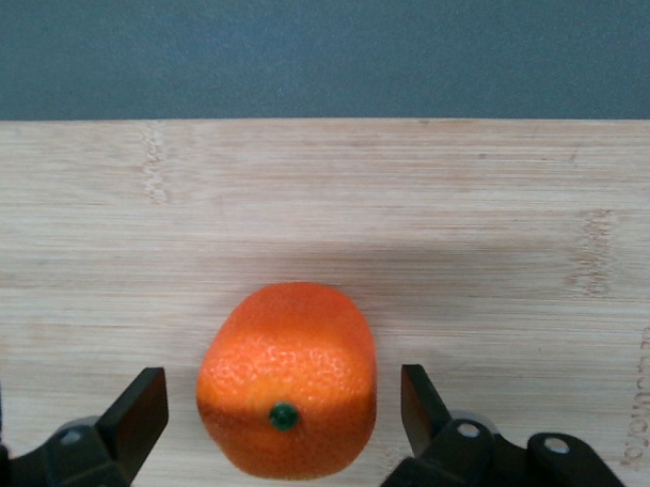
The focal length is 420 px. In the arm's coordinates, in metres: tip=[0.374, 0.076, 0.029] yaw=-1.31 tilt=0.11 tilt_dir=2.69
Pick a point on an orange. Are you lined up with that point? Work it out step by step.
Orange: at (286, 378)
Spot straight below the gripper: (285, 393)
Error right in the image ≈ 0.005 m
Error up in the image ≈ 0.023 m
Image right, in the arm's axes = (cos(yaw), sin(yaw)) = (cos(-1.31), sin(-1.31)) = (0.258, -0.966)
Image up, in the arm's axes = (-sin(yaw), cos(yaw)) = (0.966, 0.258)
Move = error right × image right + error up × image up = 0.005 × (0.258, -0.966) + 0.023 × (0.966, 0.258) = (0.024, 0.001) m
New position = tip + move = (0.374, 0.076) + (0.024, 0.001) = (0.398, 0.077) m
Length of the move = √(0.024² + 0.001²) = 0.024 m
Lined up (within 0.02 m)? 0.024 ≥ 0.02, so no
